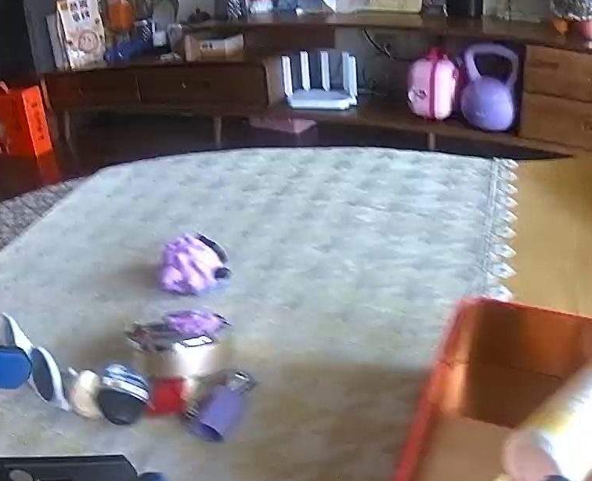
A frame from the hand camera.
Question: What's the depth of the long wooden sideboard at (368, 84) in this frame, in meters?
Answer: 2.089 meters

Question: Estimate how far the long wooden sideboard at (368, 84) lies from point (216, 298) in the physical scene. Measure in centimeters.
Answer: 174.9 centimeters

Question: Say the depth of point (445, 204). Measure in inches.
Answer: 23.6 inches

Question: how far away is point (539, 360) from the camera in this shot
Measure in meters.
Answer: 0.352 meters

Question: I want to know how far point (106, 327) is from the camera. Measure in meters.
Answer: 0.470 meters

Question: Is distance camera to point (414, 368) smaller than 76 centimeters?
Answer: Yes

